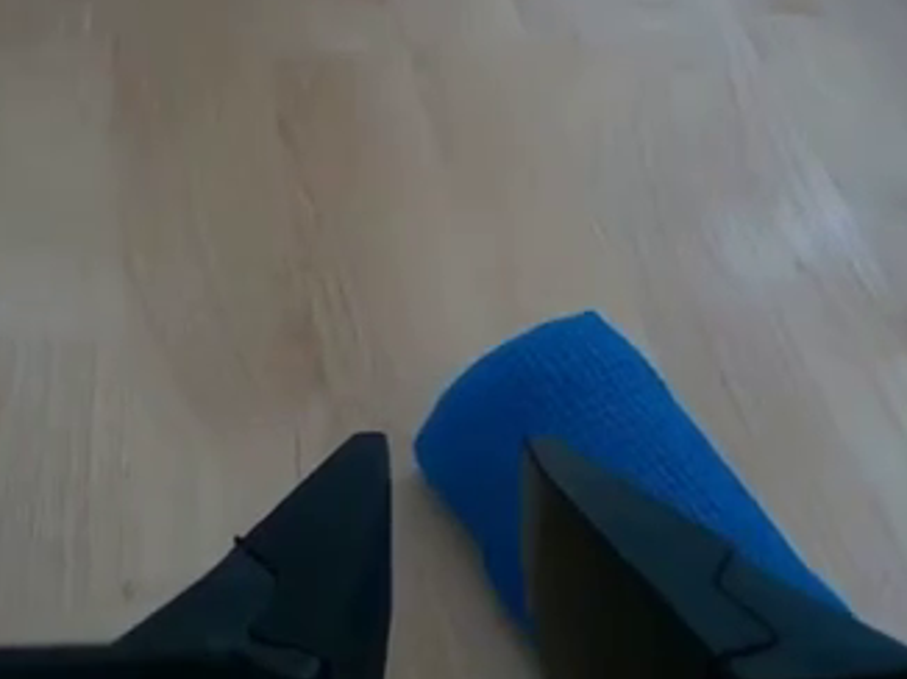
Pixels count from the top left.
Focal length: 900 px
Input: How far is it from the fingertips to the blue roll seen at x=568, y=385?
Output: Around 6.6 cm to the blue roll seen at x=568, y=385.
